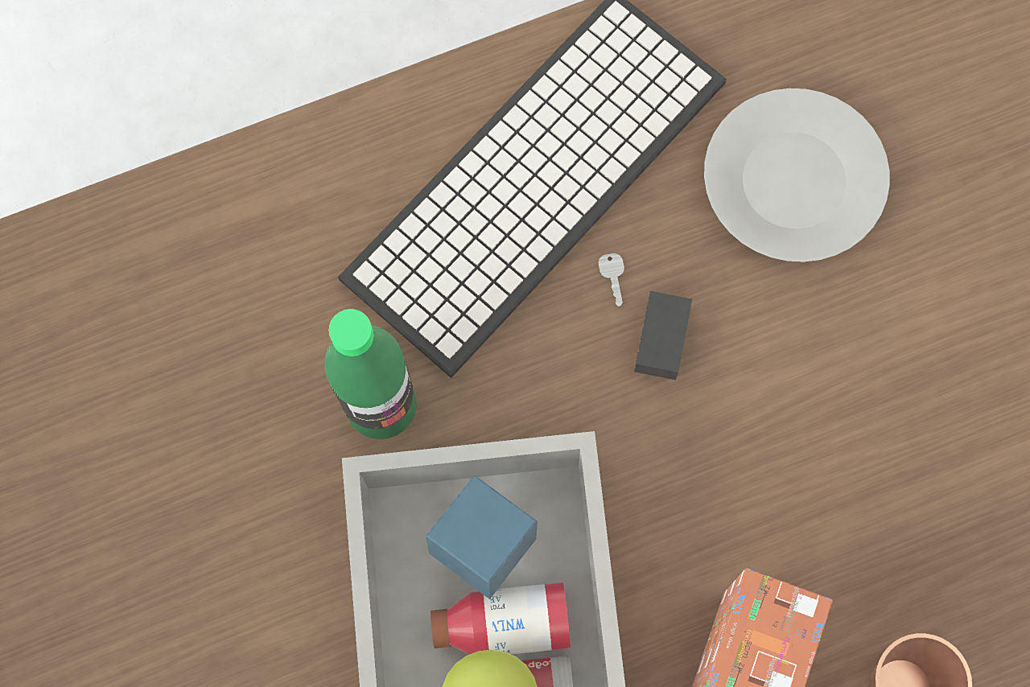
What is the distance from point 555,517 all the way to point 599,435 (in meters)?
0.08

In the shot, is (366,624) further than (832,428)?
No

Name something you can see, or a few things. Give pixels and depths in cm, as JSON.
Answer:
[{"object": "keyboard", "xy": [531, 183], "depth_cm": 142.7}, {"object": "block", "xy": [482, 536], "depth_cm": 125.8}]

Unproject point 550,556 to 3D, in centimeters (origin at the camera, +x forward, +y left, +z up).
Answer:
(135.6, -2.9, -17.4)

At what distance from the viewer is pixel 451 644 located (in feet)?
4.29

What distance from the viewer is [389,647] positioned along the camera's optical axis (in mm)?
1339

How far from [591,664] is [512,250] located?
1.153 ft

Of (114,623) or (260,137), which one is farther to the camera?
(260,137)

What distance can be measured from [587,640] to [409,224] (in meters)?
0.38

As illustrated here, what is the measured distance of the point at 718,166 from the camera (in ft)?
4.69

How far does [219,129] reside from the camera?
7.674 ft

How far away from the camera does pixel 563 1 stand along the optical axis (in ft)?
7.82

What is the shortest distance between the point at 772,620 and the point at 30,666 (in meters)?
0.60

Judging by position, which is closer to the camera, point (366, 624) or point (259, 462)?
point (366, 624)

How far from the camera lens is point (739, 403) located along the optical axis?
4.560 ft

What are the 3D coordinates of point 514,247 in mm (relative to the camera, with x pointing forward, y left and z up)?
(1412, 0, 82)

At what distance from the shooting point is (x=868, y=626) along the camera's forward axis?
1.34 m

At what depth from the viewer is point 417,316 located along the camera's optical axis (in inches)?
54.99
